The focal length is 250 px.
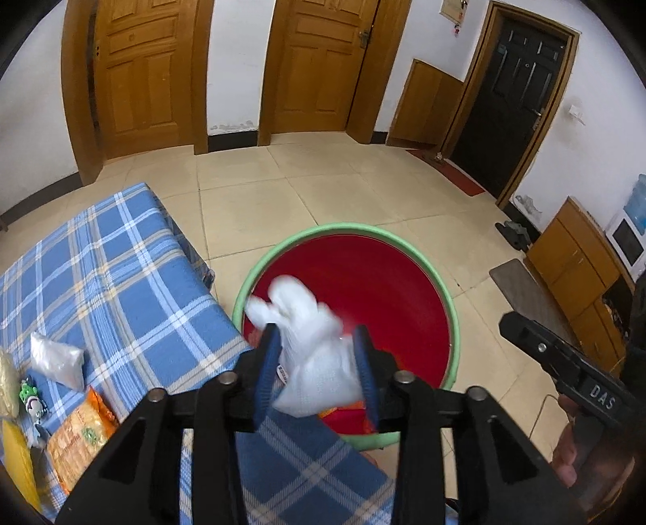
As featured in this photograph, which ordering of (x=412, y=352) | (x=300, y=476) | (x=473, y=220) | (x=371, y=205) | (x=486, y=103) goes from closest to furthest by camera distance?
(x=300, y=476)
(x=412, y=352)
(x=371, y=205)
(x=473, y=220)
(x=486, y=103)

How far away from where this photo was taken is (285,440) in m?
0.13

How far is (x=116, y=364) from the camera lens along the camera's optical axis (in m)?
0.13

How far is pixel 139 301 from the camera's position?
17.3cm

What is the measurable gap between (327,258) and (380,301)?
11.3cm

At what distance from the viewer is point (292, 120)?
174.0 centimetres

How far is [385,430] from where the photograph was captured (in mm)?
64

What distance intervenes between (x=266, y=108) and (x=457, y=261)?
1509 millimetres

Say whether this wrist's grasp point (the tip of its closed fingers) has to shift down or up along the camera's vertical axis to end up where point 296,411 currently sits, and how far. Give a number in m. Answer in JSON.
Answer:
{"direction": "down", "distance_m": 0.032}

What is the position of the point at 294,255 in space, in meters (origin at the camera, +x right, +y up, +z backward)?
(-0.031, 0.014, -0.293)

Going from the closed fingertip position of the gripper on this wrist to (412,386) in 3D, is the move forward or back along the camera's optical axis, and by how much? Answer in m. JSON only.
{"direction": "back", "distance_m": 0.060}

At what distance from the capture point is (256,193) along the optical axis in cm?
121.0

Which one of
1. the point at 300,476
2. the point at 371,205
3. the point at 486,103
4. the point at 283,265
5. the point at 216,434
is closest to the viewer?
the point at 216,434

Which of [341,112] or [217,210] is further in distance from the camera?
[341,112]

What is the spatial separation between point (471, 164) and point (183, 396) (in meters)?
2.79

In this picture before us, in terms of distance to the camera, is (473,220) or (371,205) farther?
(473,220)

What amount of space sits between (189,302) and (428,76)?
2.38m

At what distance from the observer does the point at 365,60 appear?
4.941 ft

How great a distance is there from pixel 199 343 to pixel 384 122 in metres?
2.25

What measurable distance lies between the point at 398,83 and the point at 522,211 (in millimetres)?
1502

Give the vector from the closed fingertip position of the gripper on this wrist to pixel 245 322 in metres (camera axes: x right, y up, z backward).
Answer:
(-0.074, -0.020, -0.106)

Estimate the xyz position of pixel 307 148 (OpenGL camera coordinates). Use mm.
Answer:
(-89, 871, -1670)

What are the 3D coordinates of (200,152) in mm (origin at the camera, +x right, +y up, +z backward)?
(-813, 780, -1414)

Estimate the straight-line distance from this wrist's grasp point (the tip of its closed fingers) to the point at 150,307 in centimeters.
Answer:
14.9

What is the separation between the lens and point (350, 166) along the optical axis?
1.57 metres

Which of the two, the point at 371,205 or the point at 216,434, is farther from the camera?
the point at 371,205

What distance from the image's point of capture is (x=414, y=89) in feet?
5.30
